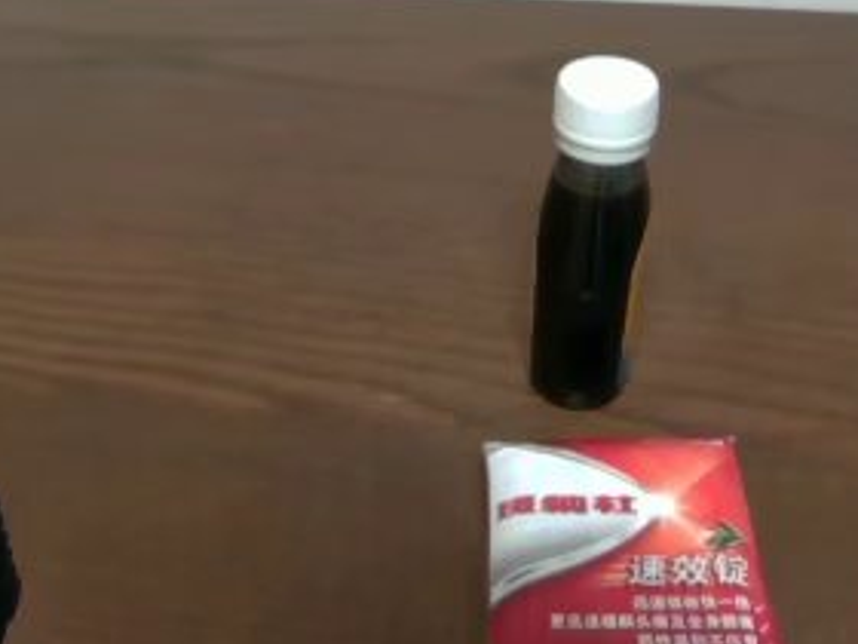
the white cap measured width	2.8 centimetres.
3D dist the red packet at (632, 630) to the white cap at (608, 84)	14.1 centimetres.
